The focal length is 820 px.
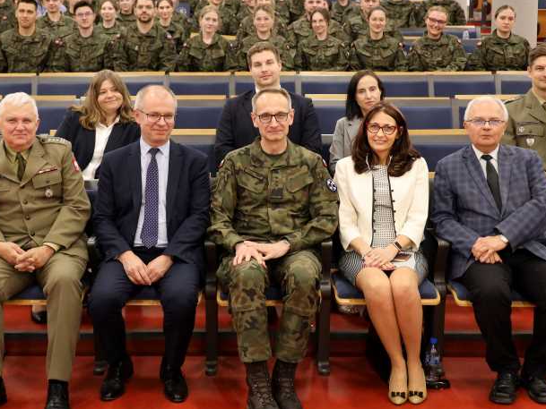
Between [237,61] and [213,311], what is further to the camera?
[237,61]

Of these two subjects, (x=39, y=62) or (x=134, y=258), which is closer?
(x=134, y=258)

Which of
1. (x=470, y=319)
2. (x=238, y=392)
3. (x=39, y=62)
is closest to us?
(x=238, y=392)

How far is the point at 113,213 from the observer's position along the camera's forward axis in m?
3.58

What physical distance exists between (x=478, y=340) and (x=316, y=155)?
113 centimetres

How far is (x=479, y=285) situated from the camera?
333 centimetres

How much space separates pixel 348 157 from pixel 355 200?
0.21 metres

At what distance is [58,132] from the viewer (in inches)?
168

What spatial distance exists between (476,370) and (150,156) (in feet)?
5.63

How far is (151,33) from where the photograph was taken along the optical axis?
7.24 m

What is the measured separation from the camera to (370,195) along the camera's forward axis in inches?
139

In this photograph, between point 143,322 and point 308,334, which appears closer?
point 308,334

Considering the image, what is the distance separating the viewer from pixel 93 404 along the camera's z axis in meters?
3.24

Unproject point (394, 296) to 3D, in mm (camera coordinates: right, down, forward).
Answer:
(485, 370, 3296)

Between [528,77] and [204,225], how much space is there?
3752mm

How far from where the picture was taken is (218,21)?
6936 millimetres

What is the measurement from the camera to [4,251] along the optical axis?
336 centimetres

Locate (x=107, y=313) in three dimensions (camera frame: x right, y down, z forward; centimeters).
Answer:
(-66, 44, 326)

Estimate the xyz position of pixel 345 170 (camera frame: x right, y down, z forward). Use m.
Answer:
(0.32, -0.15, 3.58)

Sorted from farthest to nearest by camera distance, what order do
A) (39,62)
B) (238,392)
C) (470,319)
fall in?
(39,62) > (470,319) > (238,392)

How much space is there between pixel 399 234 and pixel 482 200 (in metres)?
0.40

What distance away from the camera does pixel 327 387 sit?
340cm

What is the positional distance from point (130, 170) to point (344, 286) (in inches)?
41.7
